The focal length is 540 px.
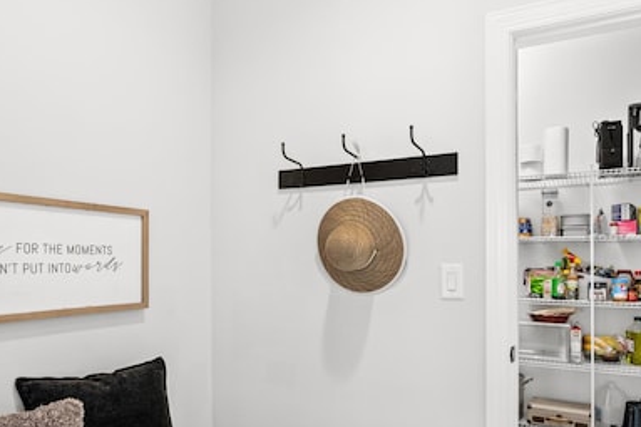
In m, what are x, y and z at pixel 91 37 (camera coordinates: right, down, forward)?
(-0.82, -0.62, 2.02)

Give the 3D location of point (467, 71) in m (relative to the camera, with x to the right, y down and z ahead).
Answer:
(0.52, -0.49, 1.91)

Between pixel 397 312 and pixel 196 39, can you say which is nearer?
pixel 397 312

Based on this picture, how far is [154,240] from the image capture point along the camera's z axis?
2.20 m

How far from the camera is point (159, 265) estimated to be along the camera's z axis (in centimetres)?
222

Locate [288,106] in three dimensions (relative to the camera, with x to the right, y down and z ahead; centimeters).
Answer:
(-13, -44, 231)

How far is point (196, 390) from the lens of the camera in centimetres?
235

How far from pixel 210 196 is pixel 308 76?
2.30 ft

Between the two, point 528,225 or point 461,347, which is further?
point 528,225

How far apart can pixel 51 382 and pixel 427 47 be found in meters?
1.72

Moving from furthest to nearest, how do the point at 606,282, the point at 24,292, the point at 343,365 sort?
the point at 606,282 > the point at 343,365 > the point at 24,292

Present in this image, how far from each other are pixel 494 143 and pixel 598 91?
73.9 inches

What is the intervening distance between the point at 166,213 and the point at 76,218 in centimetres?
42

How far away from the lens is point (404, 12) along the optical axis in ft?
6.76

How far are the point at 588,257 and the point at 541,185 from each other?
53cm

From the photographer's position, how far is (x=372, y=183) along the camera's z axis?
2080 millimetres

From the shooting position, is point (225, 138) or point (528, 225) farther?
point (528, 225)

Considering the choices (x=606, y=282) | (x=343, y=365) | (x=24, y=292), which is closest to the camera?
(x=24, y=292)

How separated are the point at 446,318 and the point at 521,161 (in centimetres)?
169

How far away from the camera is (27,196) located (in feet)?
5.77

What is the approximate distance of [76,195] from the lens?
1.92m

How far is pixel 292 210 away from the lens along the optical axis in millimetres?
2266

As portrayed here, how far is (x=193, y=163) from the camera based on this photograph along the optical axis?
2403 millimetres
